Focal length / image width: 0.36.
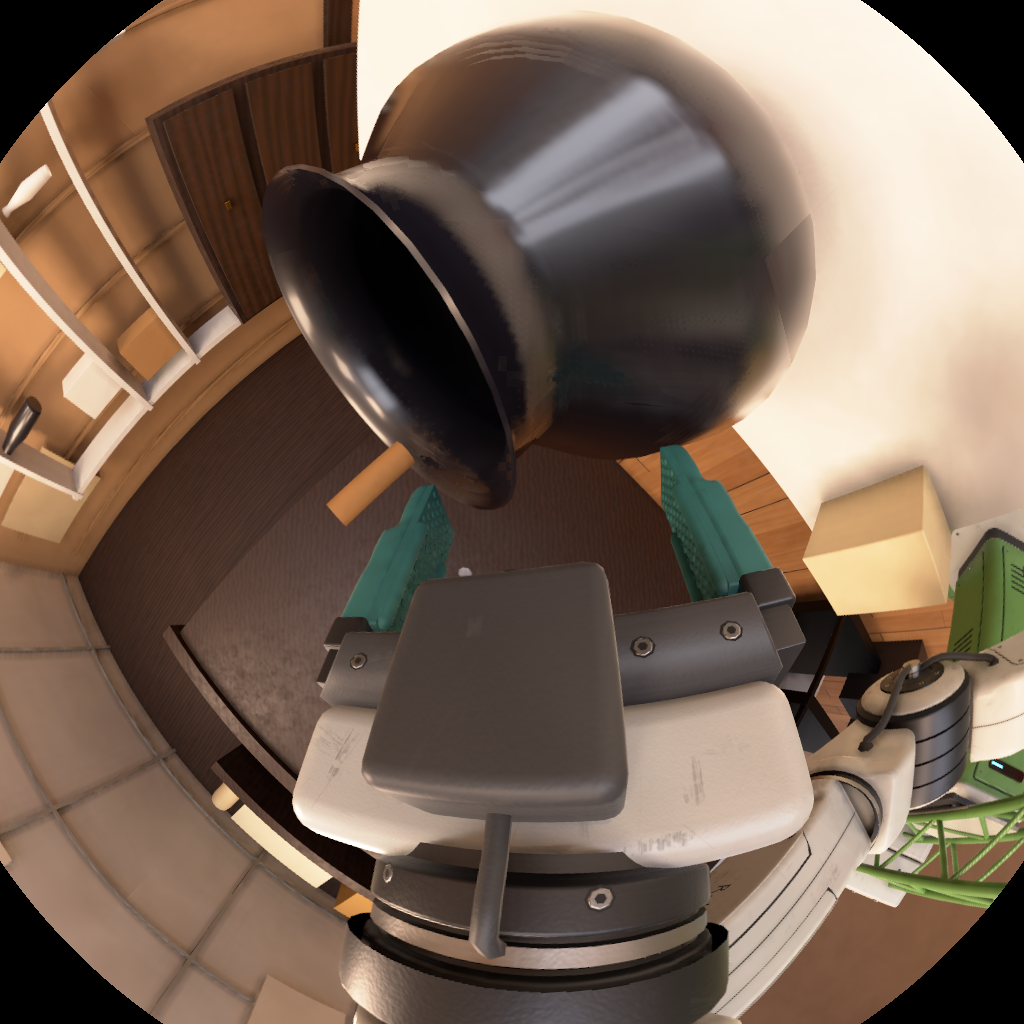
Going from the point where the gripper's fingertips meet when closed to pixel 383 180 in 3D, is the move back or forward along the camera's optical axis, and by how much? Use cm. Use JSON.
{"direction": "back", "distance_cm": 8.7}

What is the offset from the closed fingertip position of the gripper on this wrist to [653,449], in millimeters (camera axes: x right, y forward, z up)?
(54, 17, 23)

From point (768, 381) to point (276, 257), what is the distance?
23.5cm

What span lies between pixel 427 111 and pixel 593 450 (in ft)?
0.566

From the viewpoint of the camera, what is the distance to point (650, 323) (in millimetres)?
102

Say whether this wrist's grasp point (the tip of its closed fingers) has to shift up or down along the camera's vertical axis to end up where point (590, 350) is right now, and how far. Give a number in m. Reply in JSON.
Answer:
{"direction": "up", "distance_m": 0.045}

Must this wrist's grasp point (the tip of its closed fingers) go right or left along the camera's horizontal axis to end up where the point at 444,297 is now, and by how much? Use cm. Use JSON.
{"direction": "left", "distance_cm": 3.0}

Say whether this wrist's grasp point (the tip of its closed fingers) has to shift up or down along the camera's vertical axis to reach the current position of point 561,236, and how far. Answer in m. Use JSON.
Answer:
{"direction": "up", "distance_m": 0.070}

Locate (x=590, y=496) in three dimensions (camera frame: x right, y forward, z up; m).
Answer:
(0.377, 1.767, 0.074)

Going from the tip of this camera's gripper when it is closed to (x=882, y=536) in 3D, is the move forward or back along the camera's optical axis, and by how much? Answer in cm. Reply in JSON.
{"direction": "forward", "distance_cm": 3.1}

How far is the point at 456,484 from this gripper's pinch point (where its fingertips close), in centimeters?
5.4

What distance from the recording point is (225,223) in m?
0.824

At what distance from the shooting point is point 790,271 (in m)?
0.085

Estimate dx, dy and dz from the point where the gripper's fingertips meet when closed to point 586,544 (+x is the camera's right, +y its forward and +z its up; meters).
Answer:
(0.329, 1.548, -0.159)

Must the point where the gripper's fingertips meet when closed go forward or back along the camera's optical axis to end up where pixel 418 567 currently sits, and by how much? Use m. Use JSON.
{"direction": "back", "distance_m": 0.027}

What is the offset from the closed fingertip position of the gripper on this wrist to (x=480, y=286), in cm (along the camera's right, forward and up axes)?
(-2.4, -7.5, 4.9)

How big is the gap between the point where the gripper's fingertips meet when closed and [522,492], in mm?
1550

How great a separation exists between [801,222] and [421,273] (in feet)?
0.889

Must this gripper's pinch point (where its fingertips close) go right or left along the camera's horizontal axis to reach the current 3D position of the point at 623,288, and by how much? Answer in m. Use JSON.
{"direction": "right", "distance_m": 0.017}

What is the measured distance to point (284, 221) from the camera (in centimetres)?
10.2
